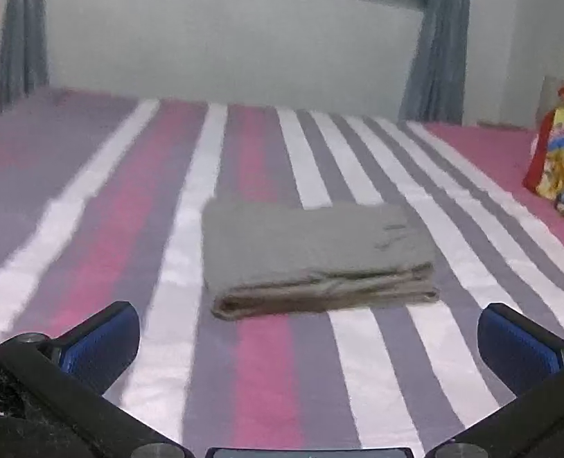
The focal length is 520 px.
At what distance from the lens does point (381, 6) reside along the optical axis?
2.081 metres

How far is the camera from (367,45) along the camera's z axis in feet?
7.015

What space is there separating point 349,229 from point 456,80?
1.756 metres

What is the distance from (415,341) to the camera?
553 millimetres

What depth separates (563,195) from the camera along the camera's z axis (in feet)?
3.204

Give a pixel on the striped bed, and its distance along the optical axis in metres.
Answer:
(34, 258), 0.611 metres

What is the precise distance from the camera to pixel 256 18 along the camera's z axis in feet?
6.669

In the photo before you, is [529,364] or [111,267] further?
[111,267]

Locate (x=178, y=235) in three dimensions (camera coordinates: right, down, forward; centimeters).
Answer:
(-14.6, 1.0, 72.4)

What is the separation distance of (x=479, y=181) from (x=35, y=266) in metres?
0.912

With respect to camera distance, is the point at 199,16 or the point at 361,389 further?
the point at 199,16

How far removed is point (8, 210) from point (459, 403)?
2.192ft

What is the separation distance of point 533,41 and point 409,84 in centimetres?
61.3

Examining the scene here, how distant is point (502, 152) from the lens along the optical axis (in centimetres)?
135.1

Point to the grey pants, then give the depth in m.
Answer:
(318, 258), 0.599 m

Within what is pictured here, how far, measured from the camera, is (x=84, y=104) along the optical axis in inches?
51.92

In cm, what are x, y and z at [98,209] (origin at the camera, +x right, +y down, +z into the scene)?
(-28.3, -2.6, 76.3)

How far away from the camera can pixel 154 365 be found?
0.475 metres

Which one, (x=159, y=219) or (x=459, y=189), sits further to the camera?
(x=459, y=189)
